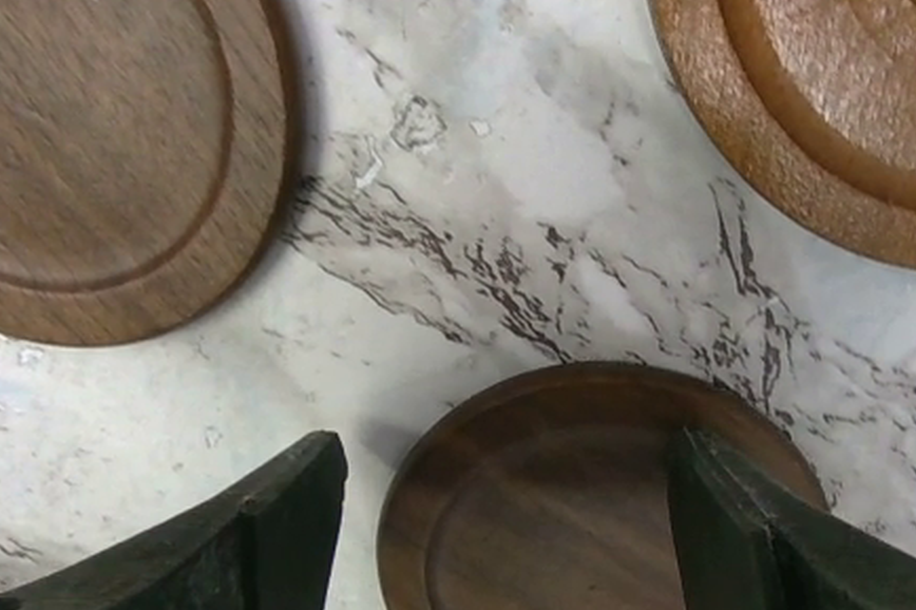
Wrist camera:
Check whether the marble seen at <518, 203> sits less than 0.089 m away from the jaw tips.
yep
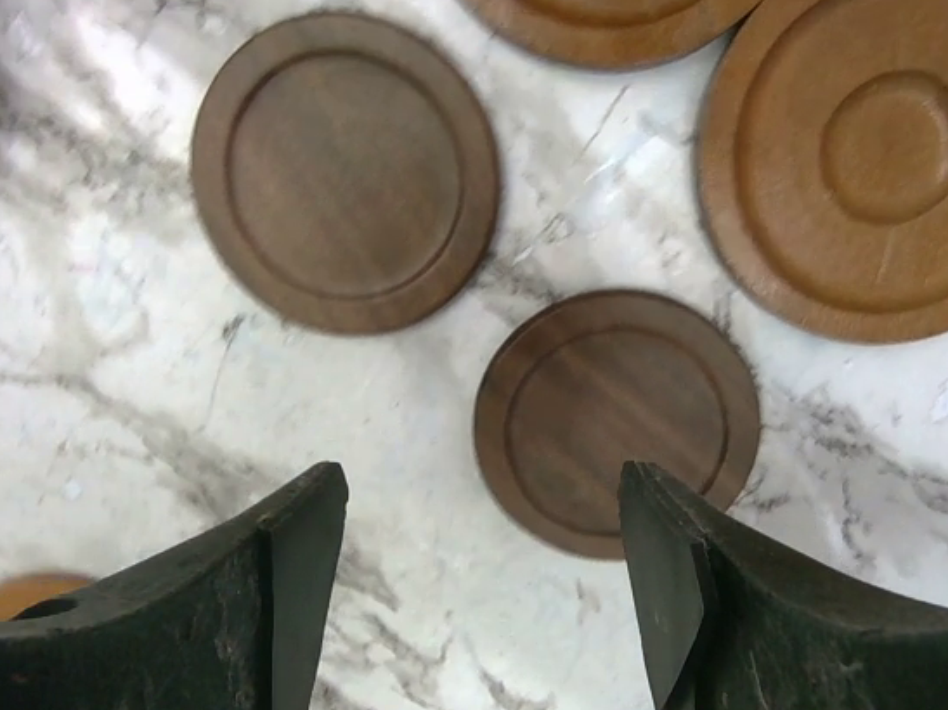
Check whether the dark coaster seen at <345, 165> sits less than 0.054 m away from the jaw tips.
nope
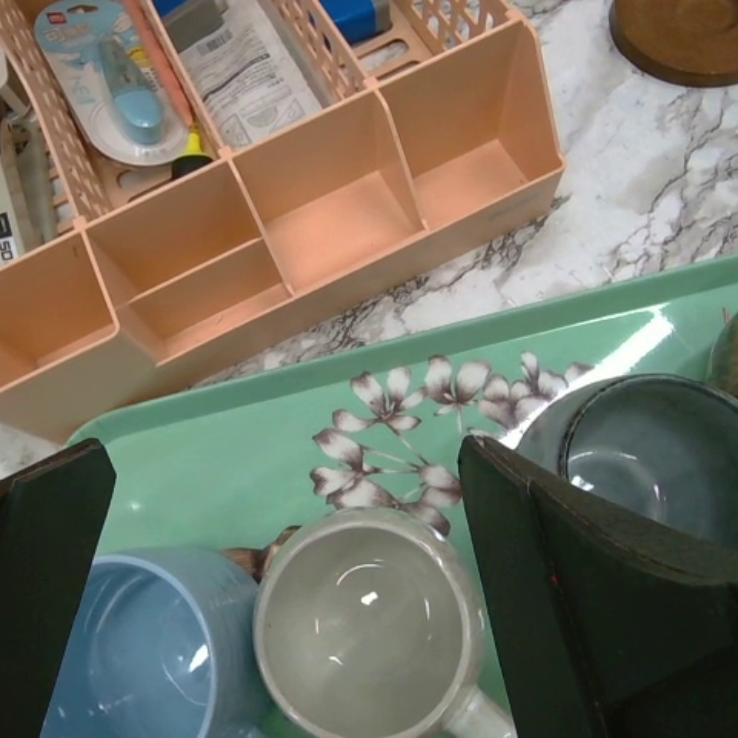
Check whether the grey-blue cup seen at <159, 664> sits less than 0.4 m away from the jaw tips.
yep
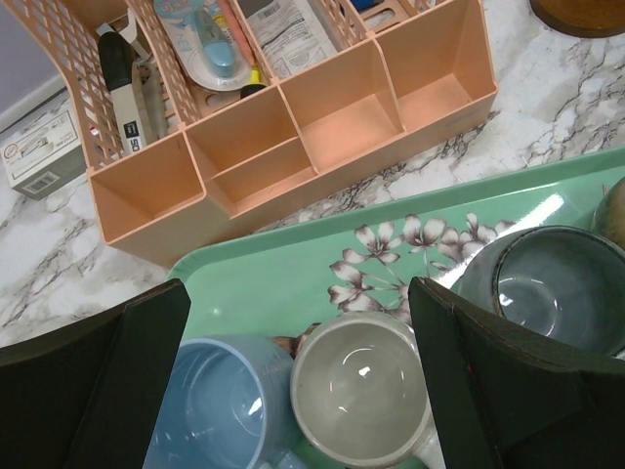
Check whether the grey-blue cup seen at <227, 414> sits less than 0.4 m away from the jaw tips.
yep
